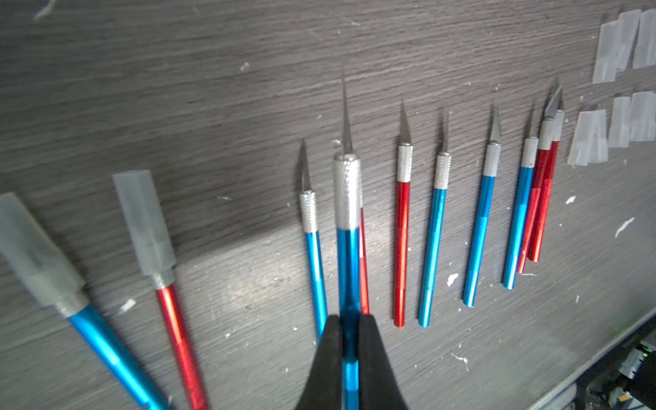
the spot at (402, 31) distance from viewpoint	124 mm
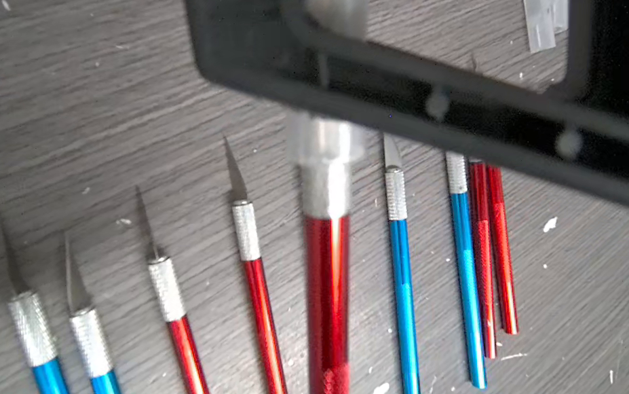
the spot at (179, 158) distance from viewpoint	160 mm
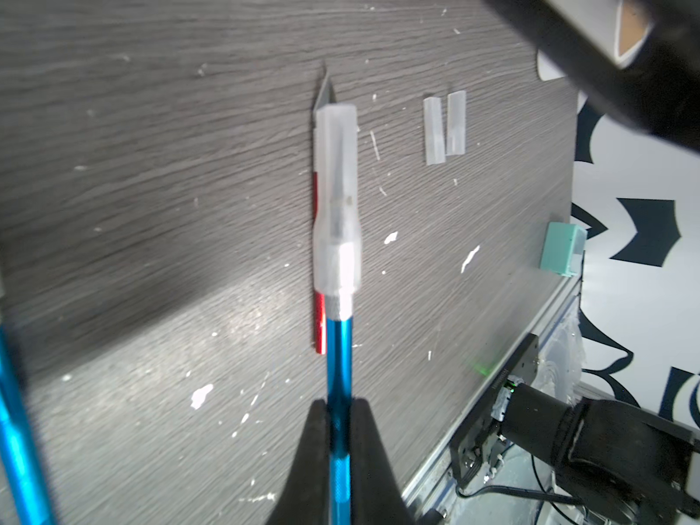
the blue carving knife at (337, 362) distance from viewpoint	80 mm
